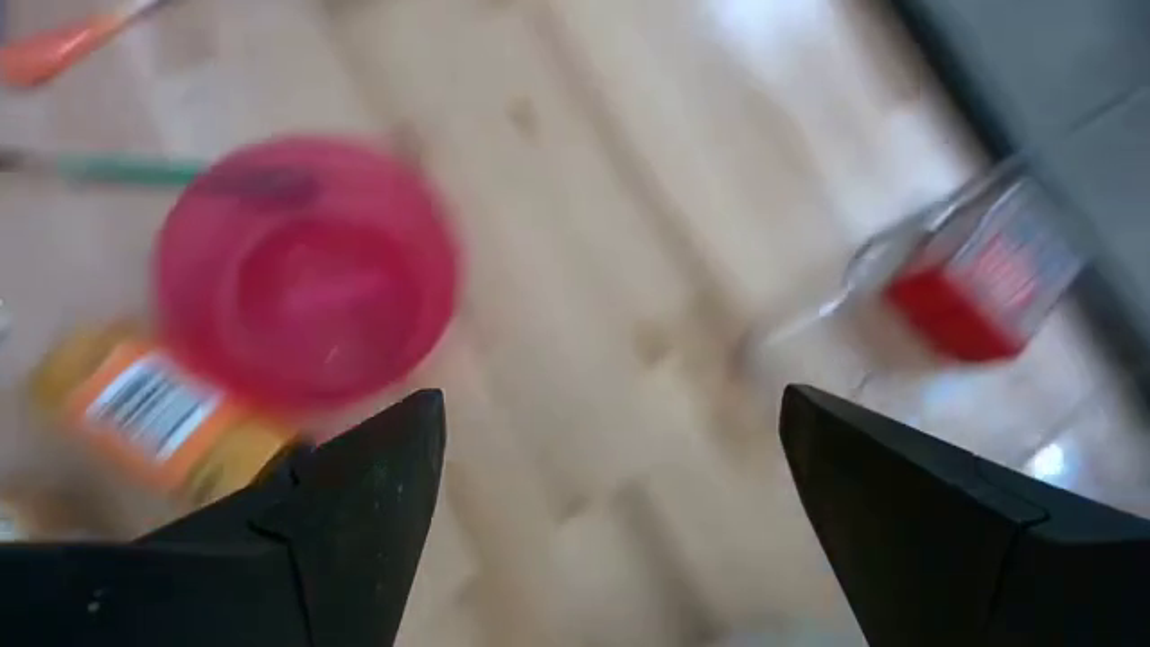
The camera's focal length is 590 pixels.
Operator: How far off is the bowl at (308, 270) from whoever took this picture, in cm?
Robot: 28.0 cm
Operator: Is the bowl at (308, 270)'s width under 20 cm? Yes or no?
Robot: Yes
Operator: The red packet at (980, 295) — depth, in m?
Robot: 0.300 m
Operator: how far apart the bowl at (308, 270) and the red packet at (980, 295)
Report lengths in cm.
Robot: 33.9 cm
